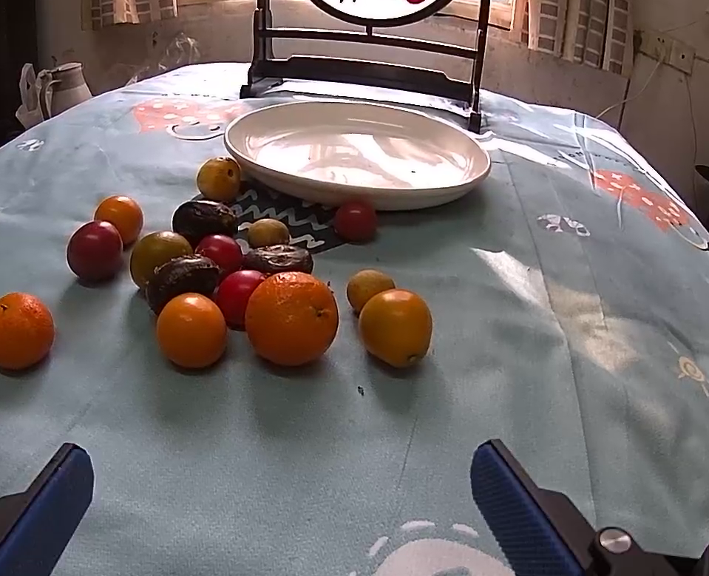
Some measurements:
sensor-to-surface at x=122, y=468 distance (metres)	0.162
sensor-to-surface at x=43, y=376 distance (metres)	0.197
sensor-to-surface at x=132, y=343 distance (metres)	0.226
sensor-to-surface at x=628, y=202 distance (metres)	0.438
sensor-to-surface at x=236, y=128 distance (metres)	0.428
